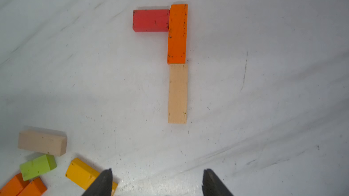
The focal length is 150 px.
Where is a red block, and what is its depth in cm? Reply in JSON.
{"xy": [150, 21], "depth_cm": 24.7}
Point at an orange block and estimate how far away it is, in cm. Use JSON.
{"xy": [178, 32], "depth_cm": 24.0}
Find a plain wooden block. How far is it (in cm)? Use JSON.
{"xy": [178, 93], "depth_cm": 23.7}
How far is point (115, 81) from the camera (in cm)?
26.7
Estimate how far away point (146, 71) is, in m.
0.260
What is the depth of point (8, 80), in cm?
29.5
